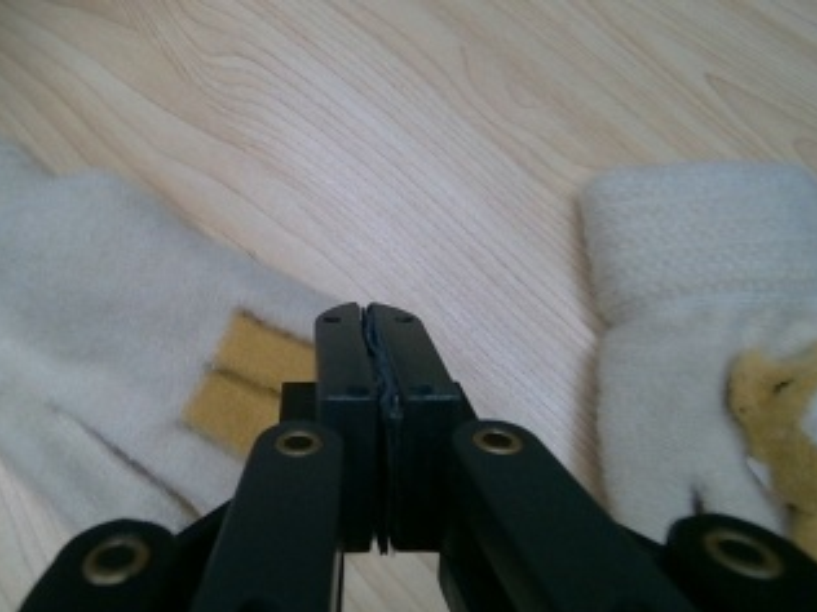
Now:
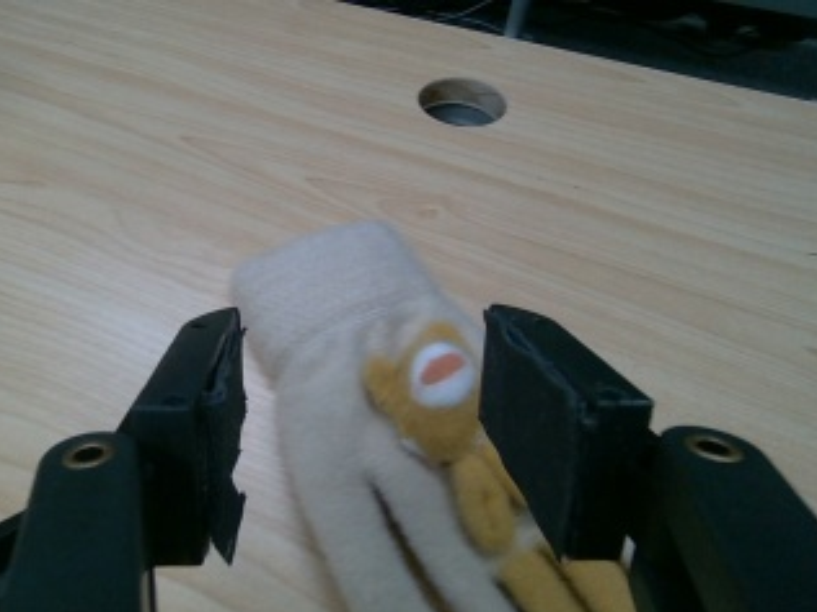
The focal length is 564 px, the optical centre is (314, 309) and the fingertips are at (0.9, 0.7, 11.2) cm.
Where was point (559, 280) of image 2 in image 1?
out of view
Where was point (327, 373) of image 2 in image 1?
[685, 347]
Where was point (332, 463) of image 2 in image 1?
[658, 451]
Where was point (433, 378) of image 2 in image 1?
out of view
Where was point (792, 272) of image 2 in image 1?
out of view
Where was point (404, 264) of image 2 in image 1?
out of view
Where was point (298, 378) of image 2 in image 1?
[645, 338]
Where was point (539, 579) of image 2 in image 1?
out of view
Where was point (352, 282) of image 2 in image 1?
[757, 249]
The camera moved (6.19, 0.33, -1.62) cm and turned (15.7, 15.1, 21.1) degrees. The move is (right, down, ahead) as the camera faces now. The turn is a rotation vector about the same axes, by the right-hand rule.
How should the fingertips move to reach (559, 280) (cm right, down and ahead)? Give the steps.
In image 1: out of view, so can't triangulate
Depth: about 23.8 cm
Right of the camera = (x - centre x) * depth / focal length = (559 - 314) * 23.8 / 564 = 10.3 cm
Down from the camera = (y - centre y) * depth / focal length = (280 - 309) * 23.8 / 564 = -1.2 cm
From the fingertips = (right, down, depth) - fingertips = (10.3, -1.2, 23.8) - (0.9, 0.7, 11.2) = (9.4, -1.9, 12.6) cm
Between the fingers? no
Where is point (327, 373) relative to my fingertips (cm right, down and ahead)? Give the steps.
In image 1: (685, 347)
Lens distortion: small
With the camera's turn undone = (685, 347) rotated by (-15.7, -15.1, -21.1) degrees = (525, 391)
Disparity in x = 525 - 327 = 198 px
Pixels from centre = 525 - 314 = 211 px
Depth = (focal length * move right - pixels from centre * move ahead) / disparity = (564 * 6.19 - 211 * (-1.62)) / 198 = (3491.16 - (-341.82)) / 198 = 3832.98 / 198 = 19.4 cm
Right of the camera = (x - centre x) * depth / focal length = (327 - 314) * 19.4 / 564 = 0.4 cm
Down from the camera = (y - centre y) * depth / focal length = (373 - 309) * 19.4 / 564 = 2.2 cm
From the fingertips = (right, down, depth) - fingertips = (0.4, 2.2, 19.4) - (0.9, 0.7, 11.2) = (-0.5, 1.5, 8.2) cm
Between the fingers? no
